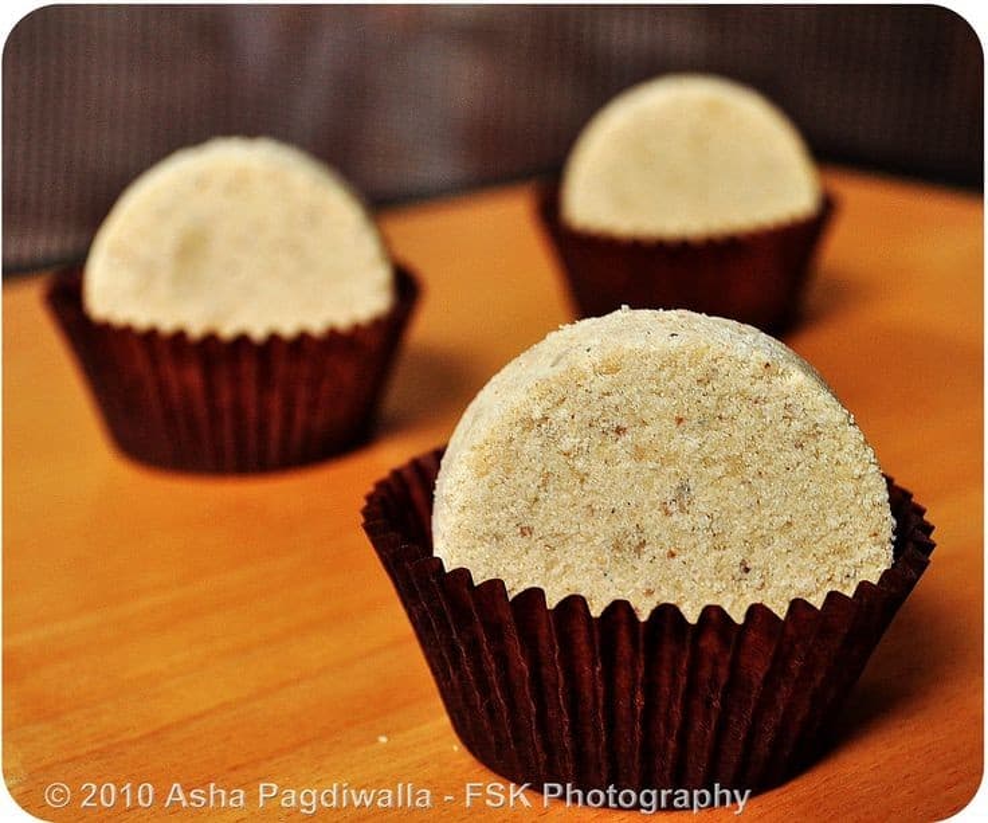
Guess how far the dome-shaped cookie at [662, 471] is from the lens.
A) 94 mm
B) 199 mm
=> B) 199 mm
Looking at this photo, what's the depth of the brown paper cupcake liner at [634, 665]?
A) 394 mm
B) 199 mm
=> B) 199 mm
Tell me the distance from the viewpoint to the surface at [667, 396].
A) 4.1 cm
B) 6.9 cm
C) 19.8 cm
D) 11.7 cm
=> C) 19.8 cm
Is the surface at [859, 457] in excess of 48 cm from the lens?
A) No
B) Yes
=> A) No
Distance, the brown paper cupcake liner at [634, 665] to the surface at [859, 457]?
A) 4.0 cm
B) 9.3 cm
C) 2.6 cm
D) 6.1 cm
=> C) 2.6 cm
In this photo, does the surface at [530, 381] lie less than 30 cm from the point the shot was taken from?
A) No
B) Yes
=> B) Yes
